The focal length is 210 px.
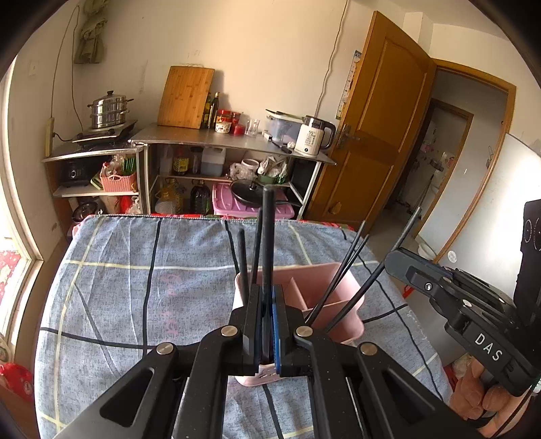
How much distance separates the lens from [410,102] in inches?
42.06

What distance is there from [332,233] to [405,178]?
3.082 metres

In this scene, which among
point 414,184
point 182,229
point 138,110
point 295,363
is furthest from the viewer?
point 414,184

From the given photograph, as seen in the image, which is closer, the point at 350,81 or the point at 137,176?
the point at 137,176

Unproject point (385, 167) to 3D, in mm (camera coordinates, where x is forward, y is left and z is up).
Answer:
(1451, -968, 572)

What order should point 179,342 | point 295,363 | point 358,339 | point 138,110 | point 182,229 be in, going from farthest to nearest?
point 138,110 > point 182,229 > point 358,339 > point 179,342 > point 295,363

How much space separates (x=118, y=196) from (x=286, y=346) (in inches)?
61.42

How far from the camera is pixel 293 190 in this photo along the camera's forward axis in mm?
1528

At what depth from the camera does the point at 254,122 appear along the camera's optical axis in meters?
1.277

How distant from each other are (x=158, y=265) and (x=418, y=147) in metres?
3.579

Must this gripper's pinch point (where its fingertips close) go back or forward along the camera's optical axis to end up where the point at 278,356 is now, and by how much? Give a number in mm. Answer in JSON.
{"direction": "back", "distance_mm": 60}

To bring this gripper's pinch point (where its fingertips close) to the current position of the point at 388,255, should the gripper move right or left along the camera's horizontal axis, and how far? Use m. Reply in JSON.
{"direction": "right", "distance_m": 0.086}

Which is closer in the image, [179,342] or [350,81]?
[179,342]

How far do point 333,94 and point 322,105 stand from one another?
0.451ft

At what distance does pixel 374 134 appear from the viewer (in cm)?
122.9

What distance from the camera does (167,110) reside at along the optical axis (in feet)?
3.509

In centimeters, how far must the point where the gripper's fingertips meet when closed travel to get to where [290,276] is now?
11.5

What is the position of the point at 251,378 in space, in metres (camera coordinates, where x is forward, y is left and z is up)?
(0.220, 0.022, -0.182)

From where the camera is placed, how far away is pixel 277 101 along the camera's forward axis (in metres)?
1.275

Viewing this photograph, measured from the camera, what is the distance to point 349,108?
1077 mm

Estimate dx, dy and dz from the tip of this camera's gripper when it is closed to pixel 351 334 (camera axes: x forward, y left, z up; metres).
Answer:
(0.102, -0.107, -0.092)

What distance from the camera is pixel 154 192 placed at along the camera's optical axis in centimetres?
118.2

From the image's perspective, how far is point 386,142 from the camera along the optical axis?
4.244ft

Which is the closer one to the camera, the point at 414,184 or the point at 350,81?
the point at 350,81

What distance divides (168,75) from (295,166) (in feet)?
3.896

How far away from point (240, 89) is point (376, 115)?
3.139 ft

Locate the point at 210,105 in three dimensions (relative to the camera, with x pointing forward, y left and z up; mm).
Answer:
(1143, 382, 873)
